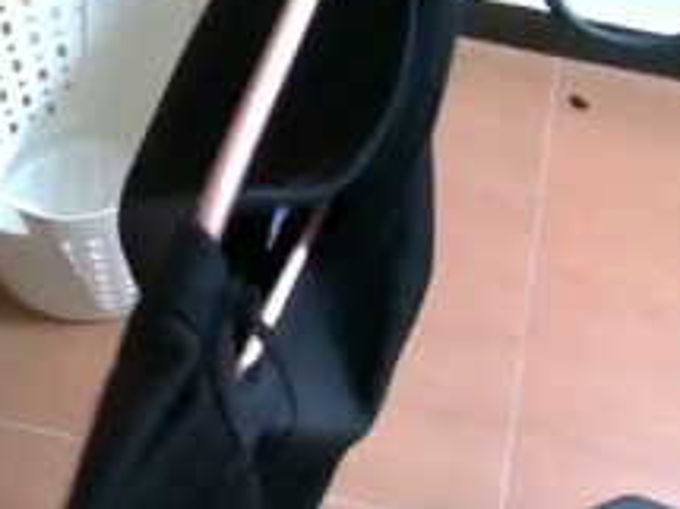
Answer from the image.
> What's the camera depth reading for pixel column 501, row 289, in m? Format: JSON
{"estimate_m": 1.48}
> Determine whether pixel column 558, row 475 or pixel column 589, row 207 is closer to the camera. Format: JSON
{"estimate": "pixel column 558, row 475"}
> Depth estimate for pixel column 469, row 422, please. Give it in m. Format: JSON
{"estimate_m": 1.36}
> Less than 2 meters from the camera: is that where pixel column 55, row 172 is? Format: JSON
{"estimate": true}
